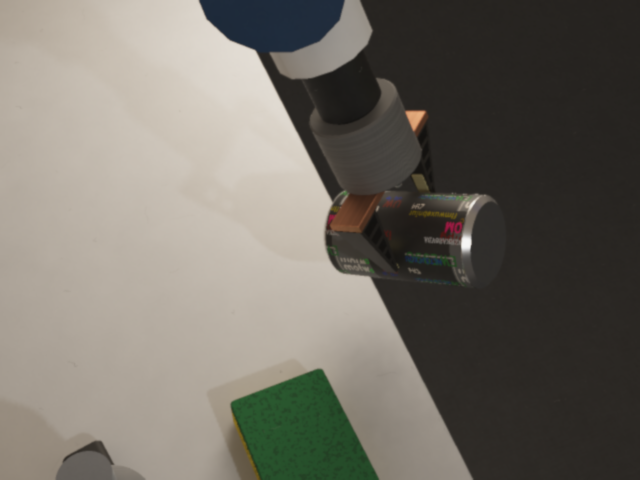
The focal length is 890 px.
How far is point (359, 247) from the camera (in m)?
0.61
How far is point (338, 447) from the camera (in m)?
0.62
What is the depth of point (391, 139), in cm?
57.0
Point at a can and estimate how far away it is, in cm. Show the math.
Position in the image: (429, 239)
Endpoints: (411, 280), (417, 192)
Span in pixels = sqrt((417 - 411)**2 + (280 - 192)**2) = 88 px
True span ~ 6.4 cm
Distance from the camera = focal length * true span / span in pixels = 890 * 6.4 / 88 = 64.7 cm
